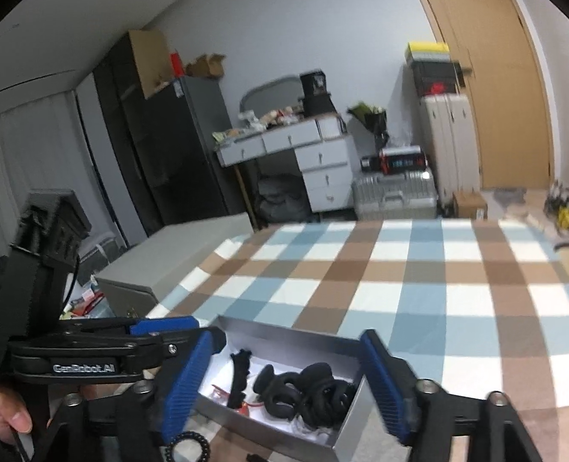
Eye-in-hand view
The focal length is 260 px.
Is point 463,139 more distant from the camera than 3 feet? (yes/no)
Yes

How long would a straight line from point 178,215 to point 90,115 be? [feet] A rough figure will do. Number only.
6

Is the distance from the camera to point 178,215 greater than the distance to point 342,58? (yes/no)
Yes

